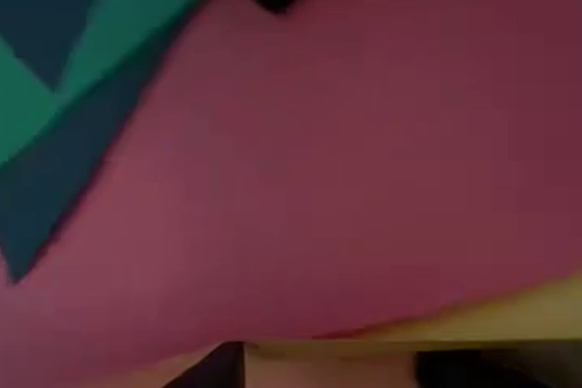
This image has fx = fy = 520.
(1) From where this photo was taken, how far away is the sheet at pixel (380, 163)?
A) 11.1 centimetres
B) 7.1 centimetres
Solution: A
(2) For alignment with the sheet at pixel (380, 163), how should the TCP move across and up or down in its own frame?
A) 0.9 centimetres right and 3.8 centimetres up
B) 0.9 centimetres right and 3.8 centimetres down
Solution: A
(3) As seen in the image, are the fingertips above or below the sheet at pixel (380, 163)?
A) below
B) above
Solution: A
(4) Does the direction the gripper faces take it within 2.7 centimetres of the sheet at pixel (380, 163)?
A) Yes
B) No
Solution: B
